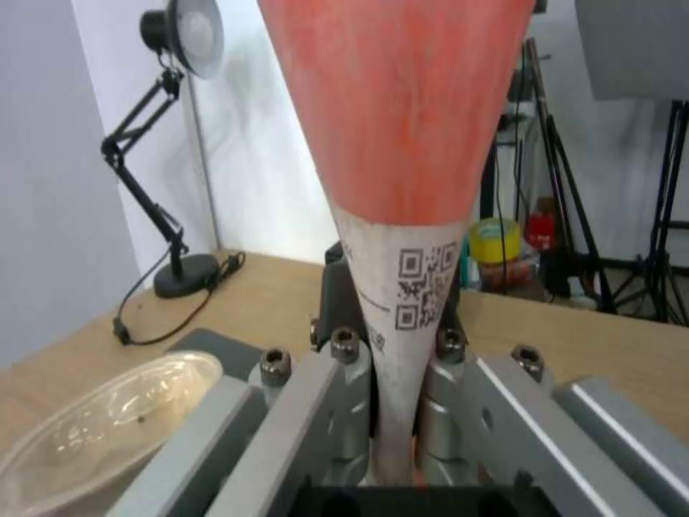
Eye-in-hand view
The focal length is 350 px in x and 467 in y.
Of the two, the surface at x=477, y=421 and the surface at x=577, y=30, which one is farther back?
The surface at x=577, y=30

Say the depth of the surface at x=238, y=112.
83 centimetres

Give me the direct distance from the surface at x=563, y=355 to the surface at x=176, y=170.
94 centimetres

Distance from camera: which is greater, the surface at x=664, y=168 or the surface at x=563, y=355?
The surface at x=664, y=168

